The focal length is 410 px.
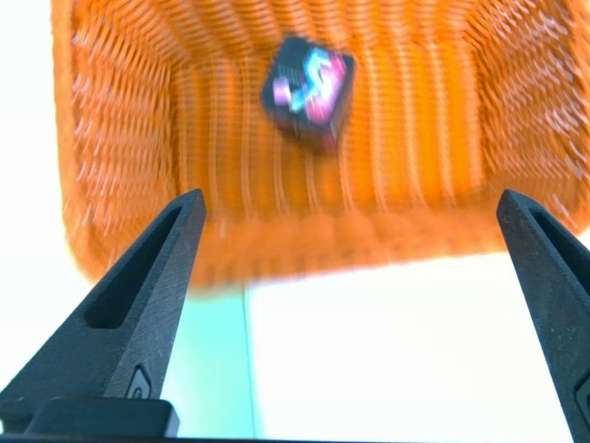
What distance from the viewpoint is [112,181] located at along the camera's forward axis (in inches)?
10.27

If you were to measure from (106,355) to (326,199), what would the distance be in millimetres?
246

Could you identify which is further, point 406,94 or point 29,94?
point 29,94

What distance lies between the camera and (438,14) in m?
0.285

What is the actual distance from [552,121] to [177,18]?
0.250m

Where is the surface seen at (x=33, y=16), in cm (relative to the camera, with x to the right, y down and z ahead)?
(-21.3, -16.7, 34.2)

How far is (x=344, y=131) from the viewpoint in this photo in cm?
30.4

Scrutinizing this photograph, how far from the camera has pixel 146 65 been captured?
0.297 m

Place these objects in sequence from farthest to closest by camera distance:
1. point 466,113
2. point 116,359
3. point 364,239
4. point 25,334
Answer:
point 25,334
point 466,113
point 364,239
point 116,359

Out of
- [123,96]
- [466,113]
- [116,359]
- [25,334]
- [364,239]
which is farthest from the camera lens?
[25,334]

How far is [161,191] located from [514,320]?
273mm

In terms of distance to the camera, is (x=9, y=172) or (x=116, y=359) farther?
(x=9, y=172)

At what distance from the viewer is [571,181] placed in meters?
0.212

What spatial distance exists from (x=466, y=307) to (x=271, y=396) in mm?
157

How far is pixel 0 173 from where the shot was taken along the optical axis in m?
0.341

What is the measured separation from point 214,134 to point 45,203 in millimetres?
148

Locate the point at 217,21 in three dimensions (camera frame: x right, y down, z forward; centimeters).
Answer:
(-5.4, -14.1, 29.2)

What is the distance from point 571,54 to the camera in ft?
0.695

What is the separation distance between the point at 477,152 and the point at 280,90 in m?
0.150

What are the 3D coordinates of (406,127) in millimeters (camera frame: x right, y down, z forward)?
(83, -70, 301)

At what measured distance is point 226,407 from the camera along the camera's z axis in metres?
0.306

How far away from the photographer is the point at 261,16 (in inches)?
11.39
